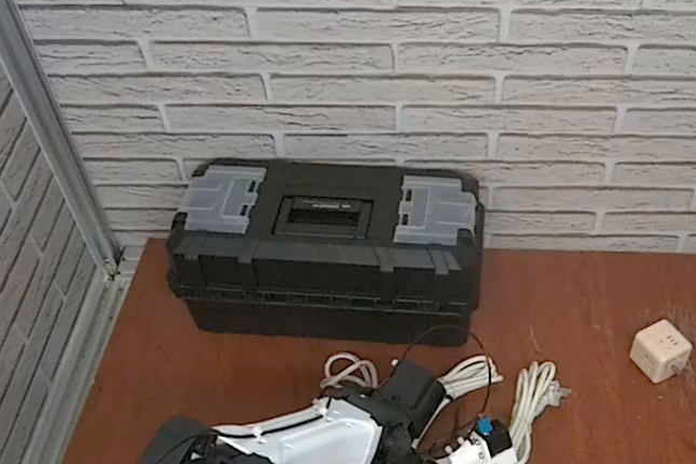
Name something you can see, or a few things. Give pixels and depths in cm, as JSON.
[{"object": "black plastic toolbox", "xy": [317, 253], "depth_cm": 99.8}]
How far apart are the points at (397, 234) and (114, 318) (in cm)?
47.0
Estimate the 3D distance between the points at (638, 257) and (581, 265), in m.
0.097
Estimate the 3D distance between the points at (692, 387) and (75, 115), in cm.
92.6
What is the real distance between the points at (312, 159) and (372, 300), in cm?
25.8
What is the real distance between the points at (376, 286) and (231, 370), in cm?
25.2
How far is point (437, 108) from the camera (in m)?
1.074
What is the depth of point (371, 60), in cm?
101.9
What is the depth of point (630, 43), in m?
0.998
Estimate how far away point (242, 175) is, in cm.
108.6
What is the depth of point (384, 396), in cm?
80.7
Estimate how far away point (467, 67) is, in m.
1.023
